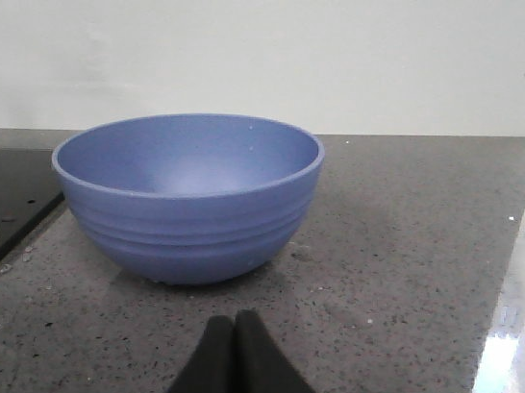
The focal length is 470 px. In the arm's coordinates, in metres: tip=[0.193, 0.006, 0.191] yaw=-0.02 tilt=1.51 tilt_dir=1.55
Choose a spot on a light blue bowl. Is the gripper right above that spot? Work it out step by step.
Light blue bowl: at (190, 199)
Spot straight below the gripper: below the image
Error right in the image: about -0.018 m
Error up in the image: about 0.091 m
Image right, in the arm's axes = (cos(yaw), sin(yaw)) = (cos(-0.02), sin(-0.02)) = (1.000, -0.020)
Image up, in the arm's axes = (-sin(yaw), cos(yaw)) = (0.020, 1.000)
Move = error right * image right + error up * image up = -0.018 * (1.000, -0.020) + 0.091 * (0.020, 1.000) = (-0.016, 0.091) m
Target = tip + move = (0.193, 0.006) + (-0.016, 0.091) = (0.177, 0.097) m
Distance to move = sqrt((-0.016)^2 + 0.091^2) = 0.092 m
Lined up (within 0.02 m)? 0.092 >= 0.02, so no
